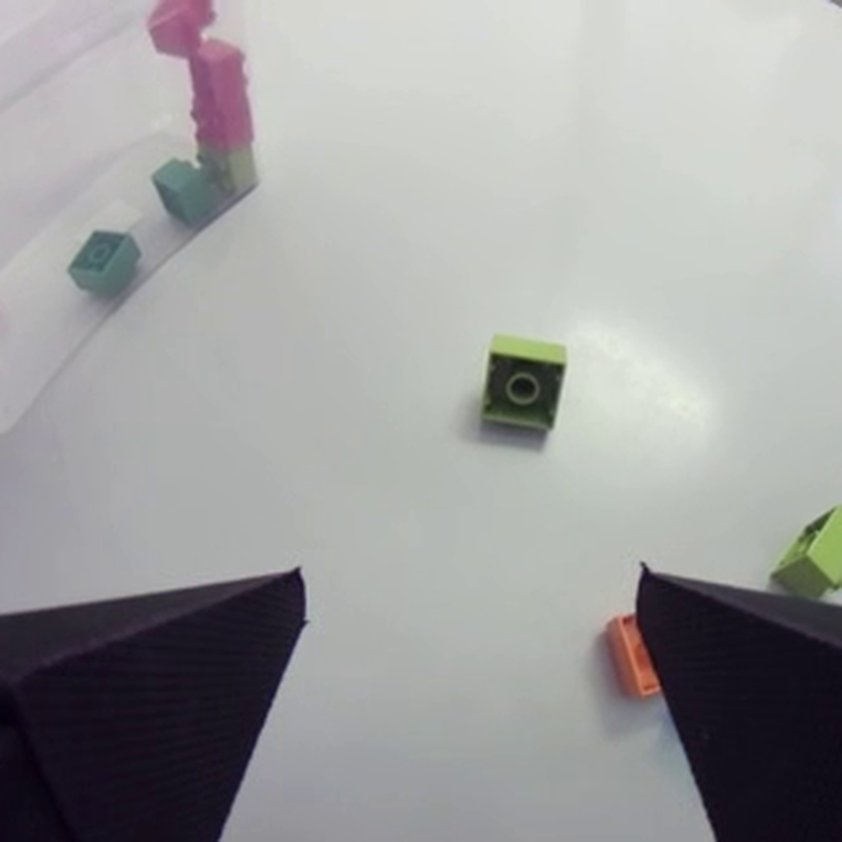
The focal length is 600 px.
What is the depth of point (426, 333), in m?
0.286
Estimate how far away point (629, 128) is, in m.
0.370
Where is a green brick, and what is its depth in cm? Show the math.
Pixel: (526, 360)
Edge pixels: (485, 376), (561, 387)
Span in the image = √((561 − 485)² + (387 − 376)²) = 77 px
True span ≈ 3.2 cm
Depth = focal length × true span ÷ span in the image = 600 × 3.2 ÷ 77 = 24.9 cm
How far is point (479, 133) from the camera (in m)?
0.359
